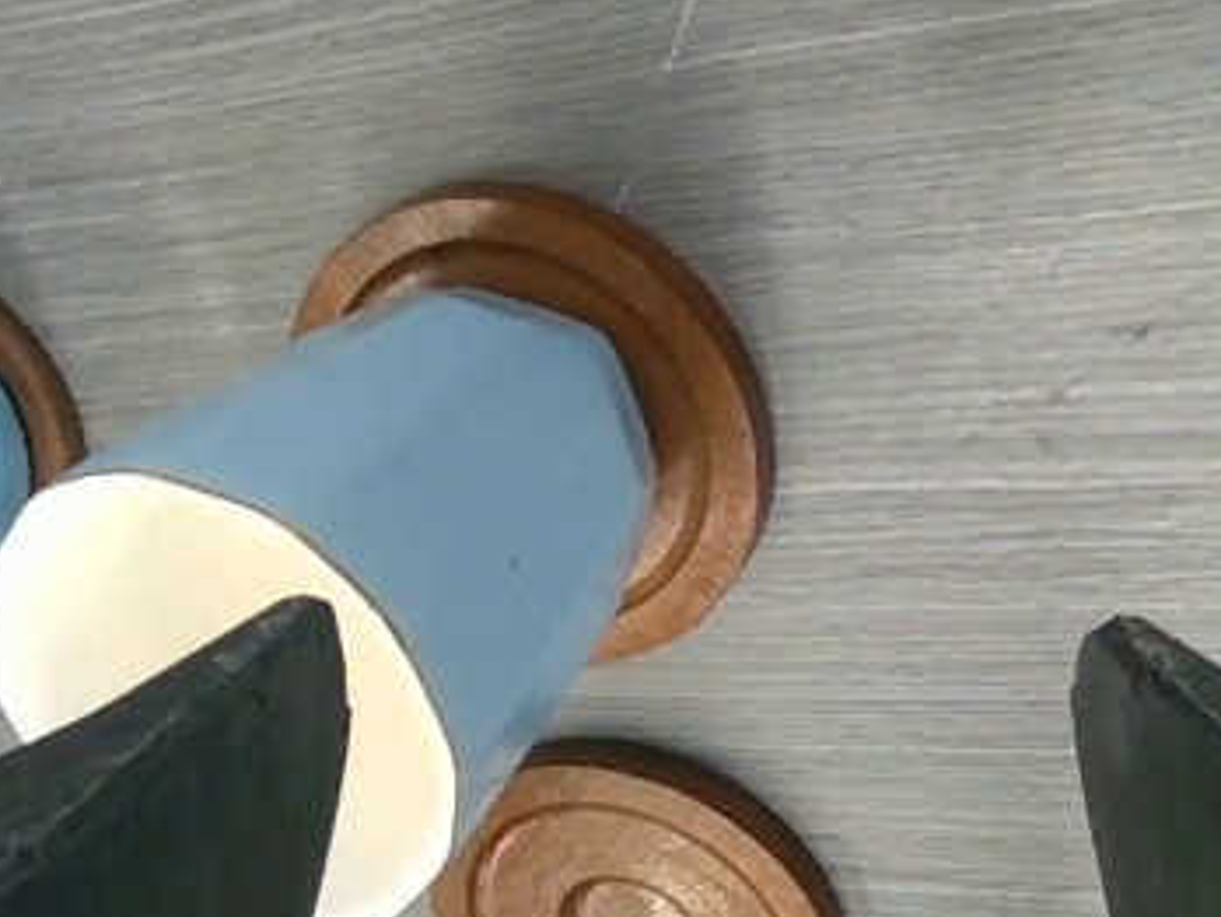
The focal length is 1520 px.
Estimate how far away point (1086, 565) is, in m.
0.305
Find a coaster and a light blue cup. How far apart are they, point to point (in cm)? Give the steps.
Coaster: pixel (638, 908), depth ≈ 37.8 cm
Light blue cup: pixel (411, 474), depth ≈ 22.8 cm
Gap across the image ≈ 11.3 cm
Depth gap = 37.8 − 22.8 = 15.0 cm
Total distance = √(gap across the image² + depth gap²) = √(11.3² + 15.0²) = 18.8 cm
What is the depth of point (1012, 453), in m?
0.299
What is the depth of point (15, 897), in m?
0.082
